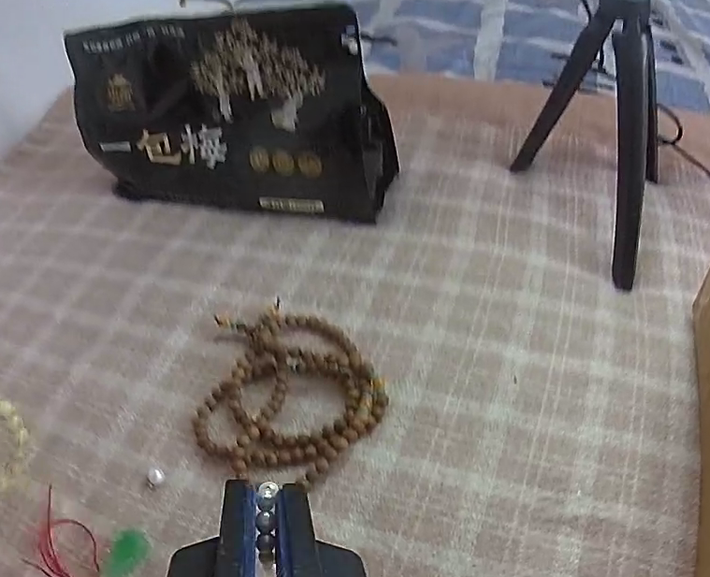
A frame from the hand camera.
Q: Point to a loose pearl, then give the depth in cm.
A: 156,475, 26.4 centimetres
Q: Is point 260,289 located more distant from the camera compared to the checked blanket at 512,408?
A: yes
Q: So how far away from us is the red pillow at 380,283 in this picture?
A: I don't see a red pillow.
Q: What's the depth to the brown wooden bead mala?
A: Roughly 28.9 centimetres.
